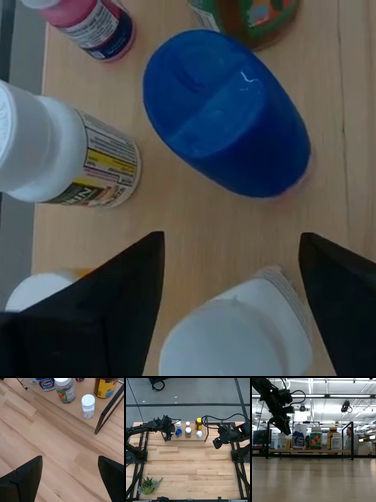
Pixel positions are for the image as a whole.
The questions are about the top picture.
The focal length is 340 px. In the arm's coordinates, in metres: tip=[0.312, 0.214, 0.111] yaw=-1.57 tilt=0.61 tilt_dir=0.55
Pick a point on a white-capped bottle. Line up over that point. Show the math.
White-capped bottle: at (232, 336)
Where the gripper would land: (277, 248)
Offset right in the image ~ -0.001 m
Offset up in the image ~ -0.025 m
Image right, in the arm's axes = (cos(yaw), sin(yaw)) = (cos(-1.57), sin(-1.57)) = (0.001, -1.000)
Image up, in the arm's axes = (-sin(yaw), cos(yaw)) = (1.000, 0.001)
Move = offset right * image right + offset up * image up = -0.001 * (0.001, -1.000) + (-0.025) * (1.000, 0.001) = (-0.025, 0.001) m
Goal = tip + move = (0.312, 0.214) + (-0.025, 0.001) = (0.287, 0.215) m
Length of the move = sqrt((-0.025)**2 + 0.001**2) = 0.025 m
Lined up already (within 0.02 m)? 0.025 >= 0.02, so no
